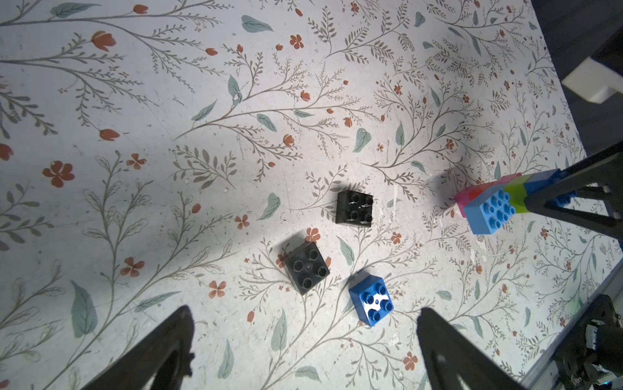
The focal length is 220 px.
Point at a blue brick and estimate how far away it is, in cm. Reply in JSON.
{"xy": [371, 298], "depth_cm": 20.6}
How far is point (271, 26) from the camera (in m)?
0.235
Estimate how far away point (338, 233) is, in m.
0.227
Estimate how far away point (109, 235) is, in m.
0.159
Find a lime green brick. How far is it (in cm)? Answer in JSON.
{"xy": [516, 188], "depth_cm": 23.8}
